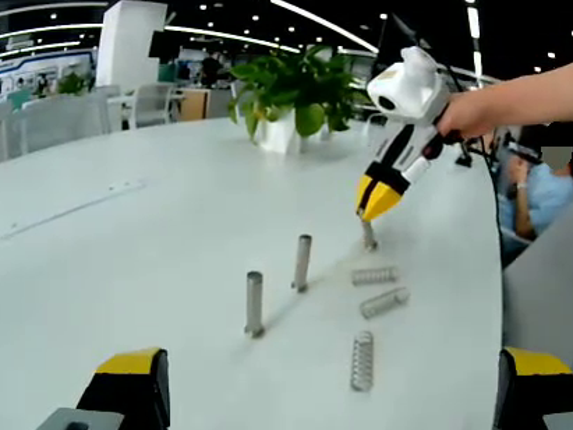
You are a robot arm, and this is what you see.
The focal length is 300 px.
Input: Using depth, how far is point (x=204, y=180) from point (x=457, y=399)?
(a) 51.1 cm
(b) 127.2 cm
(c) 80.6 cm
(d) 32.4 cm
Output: a
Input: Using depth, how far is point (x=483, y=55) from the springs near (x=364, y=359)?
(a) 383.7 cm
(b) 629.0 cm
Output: b
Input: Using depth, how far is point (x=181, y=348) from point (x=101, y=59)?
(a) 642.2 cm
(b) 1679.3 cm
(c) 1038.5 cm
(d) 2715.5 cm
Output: a
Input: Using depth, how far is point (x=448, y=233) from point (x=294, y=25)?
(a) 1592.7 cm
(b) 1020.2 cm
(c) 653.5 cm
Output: c
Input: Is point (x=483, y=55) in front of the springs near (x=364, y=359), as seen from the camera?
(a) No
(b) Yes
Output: a
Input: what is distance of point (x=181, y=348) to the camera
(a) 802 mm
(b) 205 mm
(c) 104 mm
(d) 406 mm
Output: b
